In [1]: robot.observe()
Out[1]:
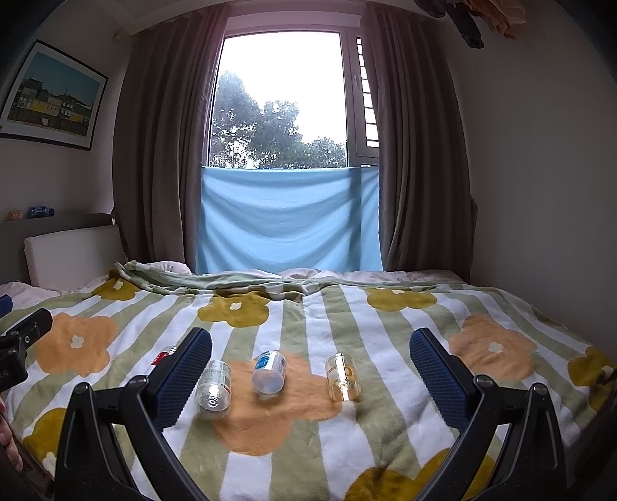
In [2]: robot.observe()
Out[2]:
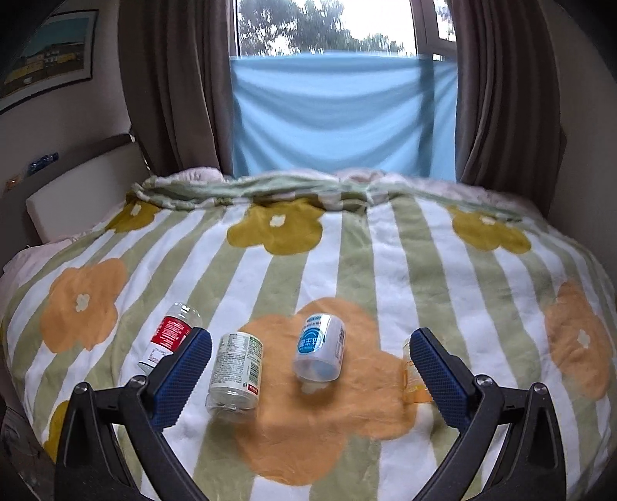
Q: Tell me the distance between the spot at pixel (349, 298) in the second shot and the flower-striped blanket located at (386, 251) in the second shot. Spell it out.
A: fifteen centimetres
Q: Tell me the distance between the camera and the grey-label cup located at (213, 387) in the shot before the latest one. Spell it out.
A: thirty-three centimetres
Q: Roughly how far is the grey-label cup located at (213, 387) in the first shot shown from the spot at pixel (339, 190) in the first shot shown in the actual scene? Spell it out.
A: one hundred twenty centimetres
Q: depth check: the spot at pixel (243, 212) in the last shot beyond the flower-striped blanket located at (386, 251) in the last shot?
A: yes
